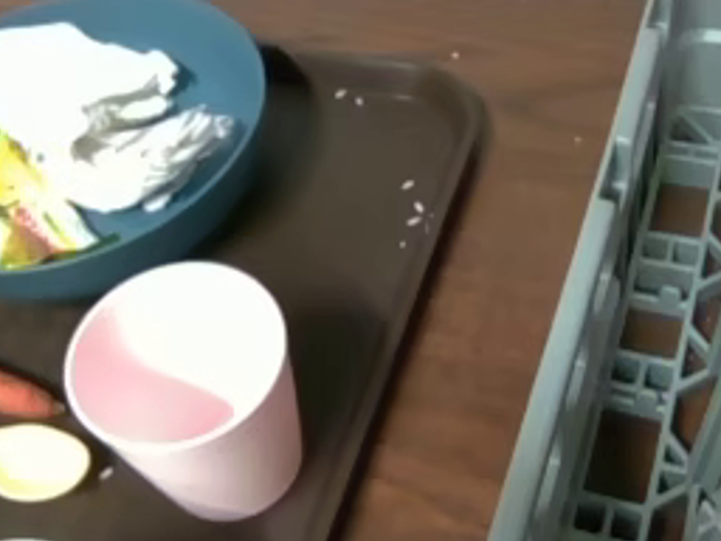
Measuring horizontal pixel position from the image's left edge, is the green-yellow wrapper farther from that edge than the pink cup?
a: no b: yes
a: no
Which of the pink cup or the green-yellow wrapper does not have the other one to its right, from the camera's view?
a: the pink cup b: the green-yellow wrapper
a: the pink cup
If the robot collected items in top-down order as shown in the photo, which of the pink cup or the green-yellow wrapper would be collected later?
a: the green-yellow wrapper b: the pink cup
b: the pink cup
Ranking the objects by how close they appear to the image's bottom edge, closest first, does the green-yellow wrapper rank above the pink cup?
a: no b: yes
a: no
